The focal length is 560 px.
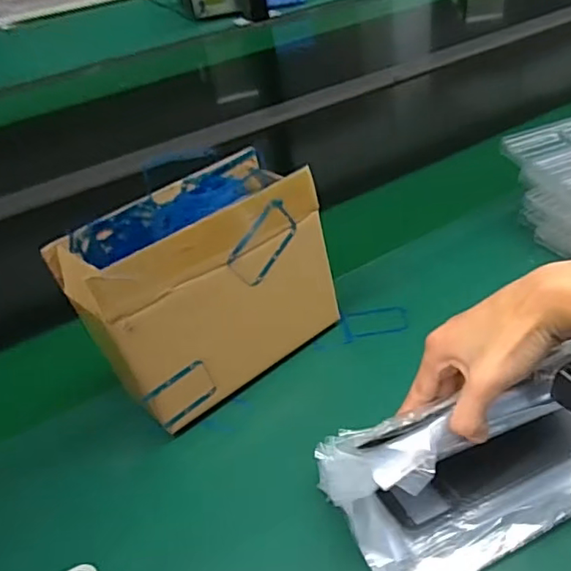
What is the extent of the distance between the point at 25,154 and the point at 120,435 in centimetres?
106.3

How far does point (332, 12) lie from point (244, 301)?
1.119m

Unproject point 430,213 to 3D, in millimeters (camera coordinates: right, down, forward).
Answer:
(179, -82, 690)

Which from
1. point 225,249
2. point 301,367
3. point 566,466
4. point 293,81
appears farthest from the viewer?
point 293,81

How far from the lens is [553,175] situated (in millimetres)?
563

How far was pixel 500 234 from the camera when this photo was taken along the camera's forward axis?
2.053ft

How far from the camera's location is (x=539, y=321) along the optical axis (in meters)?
0.295

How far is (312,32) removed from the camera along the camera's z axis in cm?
140.7

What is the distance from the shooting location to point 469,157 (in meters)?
0.700

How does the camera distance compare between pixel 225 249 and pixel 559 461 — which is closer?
pixel 559 461

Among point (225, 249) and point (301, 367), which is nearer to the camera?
point (225, 249)

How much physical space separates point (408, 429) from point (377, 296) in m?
0.275

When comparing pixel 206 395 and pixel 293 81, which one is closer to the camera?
pixel 206 395

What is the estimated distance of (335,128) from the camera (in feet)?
8.022

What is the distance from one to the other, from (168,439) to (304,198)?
226 millimetres

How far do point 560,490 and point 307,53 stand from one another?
4.154 feet

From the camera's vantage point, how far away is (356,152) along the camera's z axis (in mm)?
2591

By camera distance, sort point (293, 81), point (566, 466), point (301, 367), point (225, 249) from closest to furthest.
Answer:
point (566, 466) < point (225, 249) < point (301, 367) < point (293, 81)

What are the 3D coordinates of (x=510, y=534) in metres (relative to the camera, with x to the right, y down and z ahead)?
(0.147, 0.161, 0.325)

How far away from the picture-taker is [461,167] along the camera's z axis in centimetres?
69.6

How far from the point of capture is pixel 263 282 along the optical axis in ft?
1.574

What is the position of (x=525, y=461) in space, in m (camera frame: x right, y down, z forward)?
(0.162, 0.117, 0.343)

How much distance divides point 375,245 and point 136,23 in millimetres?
1105
